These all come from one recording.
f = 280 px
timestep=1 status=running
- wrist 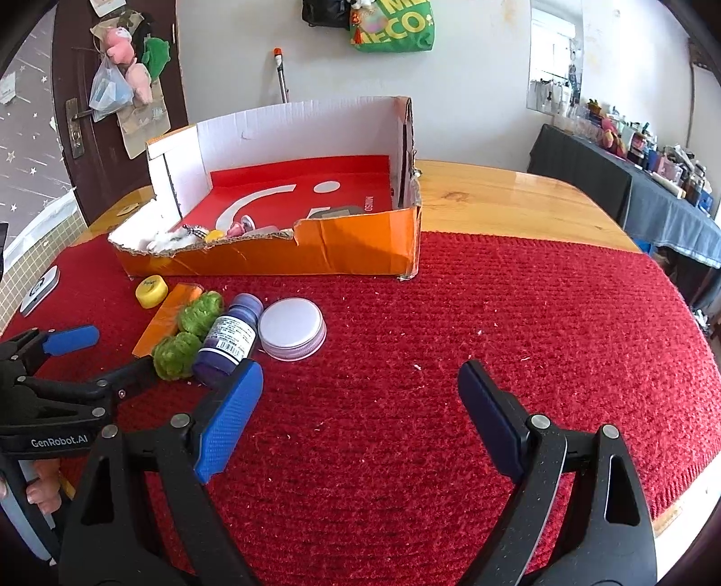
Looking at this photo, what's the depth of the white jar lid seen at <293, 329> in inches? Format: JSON {"result_in": 5.9}
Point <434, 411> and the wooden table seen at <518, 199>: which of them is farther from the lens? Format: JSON {"result": "wooden table seen at <518, 199>"}
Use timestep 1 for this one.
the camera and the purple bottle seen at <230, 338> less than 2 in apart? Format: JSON {"result": false}
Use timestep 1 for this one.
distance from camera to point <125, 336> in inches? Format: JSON {"result_in": 6.3}
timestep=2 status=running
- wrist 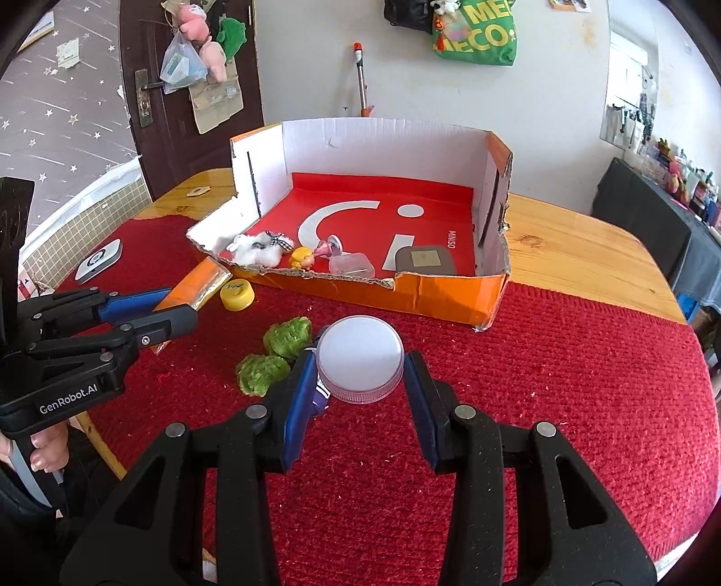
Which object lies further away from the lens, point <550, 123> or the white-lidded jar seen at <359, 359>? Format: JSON {"result": "point <550, 123>"}
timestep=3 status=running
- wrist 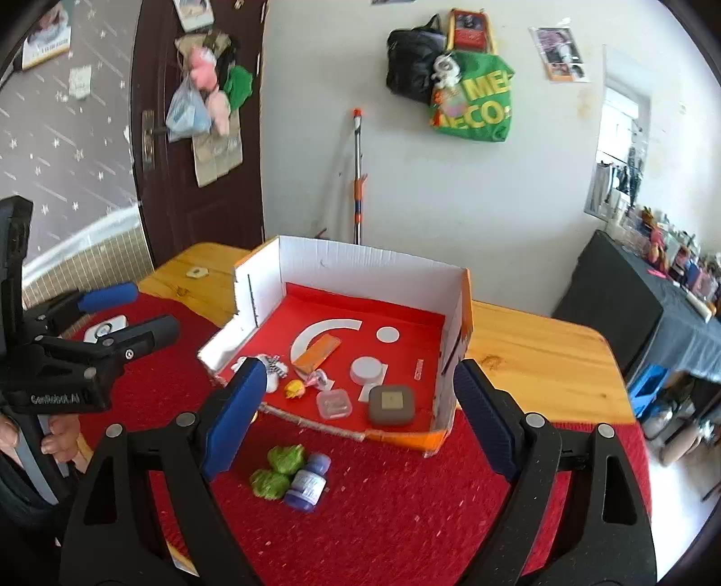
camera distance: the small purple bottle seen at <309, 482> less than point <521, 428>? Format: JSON {"result": false}
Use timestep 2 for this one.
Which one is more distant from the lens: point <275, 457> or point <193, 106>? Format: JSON {"result": "point <193, 106>"}
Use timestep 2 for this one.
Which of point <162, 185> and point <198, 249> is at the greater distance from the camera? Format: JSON {"result": "point <162, 185>"}
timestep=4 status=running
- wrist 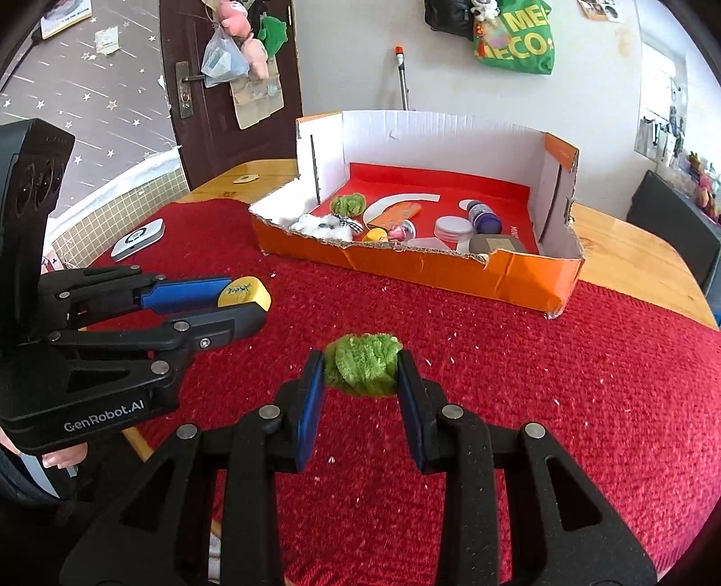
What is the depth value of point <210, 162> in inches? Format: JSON {"result_in": 39.9}
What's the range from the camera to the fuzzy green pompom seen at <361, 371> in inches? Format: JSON {"result_in": 3.9}
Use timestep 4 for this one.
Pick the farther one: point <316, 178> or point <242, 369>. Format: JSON {"result": "point <316, 178>"}
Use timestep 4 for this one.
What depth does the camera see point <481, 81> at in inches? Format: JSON {"result_in": 33.7}
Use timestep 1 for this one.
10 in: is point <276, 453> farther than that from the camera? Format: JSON {"result": false}
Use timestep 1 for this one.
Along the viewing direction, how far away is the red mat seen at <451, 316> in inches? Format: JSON {"result_in": 6.6}
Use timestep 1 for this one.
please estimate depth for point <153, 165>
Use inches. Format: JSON {"result_in": 8.9}
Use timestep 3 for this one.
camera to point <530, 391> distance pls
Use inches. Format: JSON {"result_in": 12.1}
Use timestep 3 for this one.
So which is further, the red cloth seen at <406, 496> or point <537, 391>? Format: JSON {"result": "point <537, 391>"}
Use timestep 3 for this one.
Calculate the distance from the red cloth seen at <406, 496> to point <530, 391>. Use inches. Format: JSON {"result_in": 8.8}
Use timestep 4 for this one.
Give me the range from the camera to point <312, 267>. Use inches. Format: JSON {"result_in": 9.4}
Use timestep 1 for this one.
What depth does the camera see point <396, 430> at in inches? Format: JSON {"result_in": 4.6}
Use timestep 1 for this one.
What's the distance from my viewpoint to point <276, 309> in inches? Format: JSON {"result_in": 6.3}
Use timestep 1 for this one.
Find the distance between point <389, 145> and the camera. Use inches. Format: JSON {"result_in": 12.3}
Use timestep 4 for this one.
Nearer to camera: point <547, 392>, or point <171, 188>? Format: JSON {"result": "point <547, 392>"}
